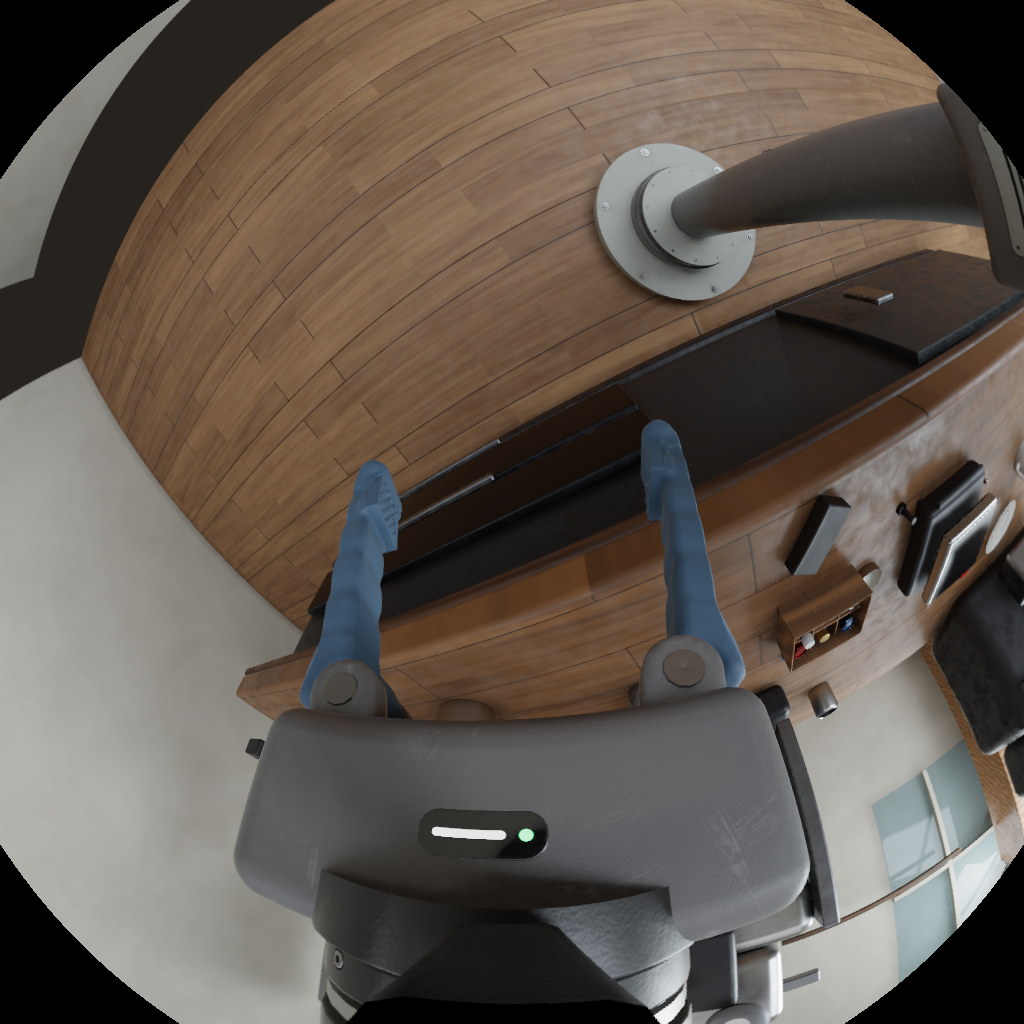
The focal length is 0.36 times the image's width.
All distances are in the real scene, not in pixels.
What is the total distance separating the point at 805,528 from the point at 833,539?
47 millimetres

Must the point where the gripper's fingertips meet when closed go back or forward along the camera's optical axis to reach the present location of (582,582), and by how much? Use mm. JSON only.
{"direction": "forward", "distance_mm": 267}

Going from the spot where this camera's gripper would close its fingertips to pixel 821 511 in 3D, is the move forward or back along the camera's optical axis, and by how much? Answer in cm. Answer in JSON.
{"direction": "forward", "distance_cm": 14.8}

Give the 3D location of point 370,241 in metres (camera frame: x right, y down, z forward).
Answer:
(-0.451, -0.862, 0.890)

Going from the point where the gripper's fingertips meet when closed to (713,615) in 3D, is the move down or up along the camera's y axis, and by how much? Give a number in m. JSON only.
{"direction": "down", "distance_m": 0.047}

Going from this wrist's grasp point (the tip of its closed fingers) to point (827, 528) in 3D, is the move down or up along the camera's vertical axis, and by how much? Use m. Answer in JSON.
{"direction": "down", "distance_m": 0.042}

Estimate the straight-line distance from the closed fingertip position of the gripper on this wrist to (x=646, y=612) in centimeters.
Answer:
35.3

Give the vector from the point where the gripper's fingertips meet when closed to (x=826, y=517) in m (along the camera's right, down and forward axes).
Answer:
(0.366, 0.028, 0.145)

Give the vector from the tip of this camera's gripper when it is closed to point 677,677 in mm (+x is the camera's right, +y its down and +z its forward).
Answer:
(31, 55, -112)

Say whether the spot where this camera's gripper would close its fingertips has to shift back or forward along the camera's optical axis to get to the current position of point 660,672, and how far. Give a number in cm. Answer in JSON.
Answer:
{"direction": "back", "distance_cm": 11.0}

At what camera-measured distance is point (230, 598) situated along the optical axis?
167.0 cm

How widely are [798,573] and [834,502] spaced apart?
105 millimetres

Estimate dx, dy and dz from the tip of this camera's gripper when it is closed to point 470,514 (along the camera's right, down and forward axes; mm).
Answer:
(-101, 28, 700)

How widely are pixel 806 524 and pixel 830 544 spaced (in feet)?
0.163

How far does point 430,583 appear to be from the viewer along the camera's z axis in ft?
2.650

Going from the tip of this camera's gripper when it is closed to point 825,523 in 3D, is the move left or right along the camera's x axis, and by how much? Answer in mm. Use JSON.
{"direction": "right", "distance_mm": 370}

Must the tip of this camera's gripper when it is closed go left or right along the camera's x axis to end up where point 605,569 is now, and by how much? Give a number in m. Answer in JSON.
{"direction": "right", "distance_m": 0.113}

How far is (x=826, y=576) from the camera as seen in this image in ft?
1.333

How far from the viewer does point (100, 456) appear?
108.0cm

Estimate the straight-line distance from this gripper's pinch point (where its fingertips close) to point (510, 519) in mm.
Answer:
611
